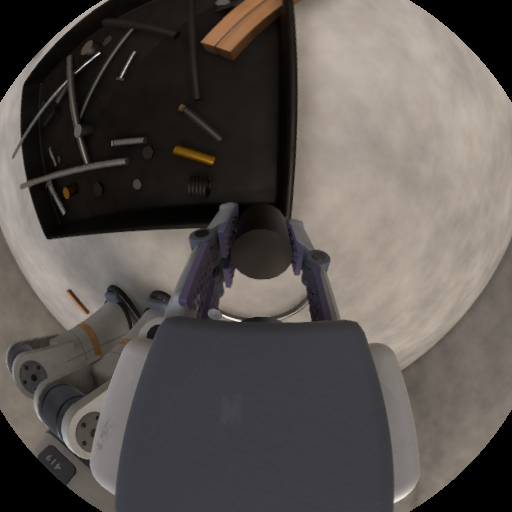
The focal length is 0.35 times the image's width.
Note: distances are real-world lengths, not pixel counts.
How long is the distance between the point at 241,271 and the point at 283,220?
49 mm

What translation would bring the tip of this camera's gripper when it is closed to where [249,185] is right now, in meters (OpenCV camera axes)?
(-0.014, -0.089, 0.112)

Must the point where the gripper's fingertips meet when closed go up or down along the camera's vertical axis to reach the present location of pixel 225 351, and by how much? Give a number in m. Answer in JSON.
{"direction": "down", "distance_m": 0.024}

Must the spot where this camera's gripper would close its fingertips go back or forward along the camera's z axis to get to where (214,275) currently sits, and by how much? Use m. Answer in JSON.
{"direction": "back", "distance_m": 0.028}

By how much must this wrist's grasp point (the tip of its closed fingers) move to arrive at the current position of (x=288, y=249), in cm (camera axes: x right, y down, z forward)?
(1.6, 0.8, -2.2)

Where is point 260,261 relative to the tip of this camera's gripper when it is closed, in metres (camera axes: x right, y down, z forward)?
(-0.002, 0.016, -0.015)

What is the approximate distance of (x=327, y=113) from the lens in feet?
0.60

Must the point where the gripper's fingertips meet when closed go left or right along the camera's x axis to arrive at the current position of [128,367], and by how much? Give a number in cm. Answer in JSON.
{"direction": "left", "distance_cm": 3.7}

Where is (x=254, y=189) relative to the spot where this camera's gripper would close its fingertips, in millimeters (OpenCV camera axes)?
(-7, -84, 115)

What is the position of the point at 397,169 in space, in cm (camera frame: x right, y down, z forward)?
(24.2, -14.8, 21.5)

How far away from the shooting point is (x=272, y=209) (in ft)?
0.44

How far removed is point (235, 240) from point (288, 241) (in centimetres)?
3.2

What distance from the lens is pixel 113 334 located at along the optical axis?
0.32 meters

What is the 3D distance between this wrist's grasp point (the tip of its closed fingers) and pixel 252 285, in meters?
0.25

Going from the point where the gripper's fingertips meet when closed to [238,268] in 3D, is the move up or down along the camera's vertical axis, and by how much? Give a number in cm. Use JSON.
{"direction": "down", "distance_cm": 2.1}

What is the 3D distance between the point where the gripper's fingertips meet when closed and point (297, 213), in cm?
16.8

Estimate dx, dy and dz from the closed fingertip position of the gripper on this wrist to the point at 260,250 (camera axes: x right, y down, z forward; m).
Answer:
(-0.002, 0.009, -0.020)

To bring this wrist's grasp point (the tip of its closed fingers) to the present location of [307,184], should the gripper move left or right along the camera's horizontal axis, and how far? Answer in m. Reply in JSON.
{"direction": "right", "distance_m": 0.073}

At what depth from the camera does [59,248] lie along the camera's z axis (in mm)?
330

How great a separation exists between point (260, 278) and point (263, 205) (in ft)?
0.18
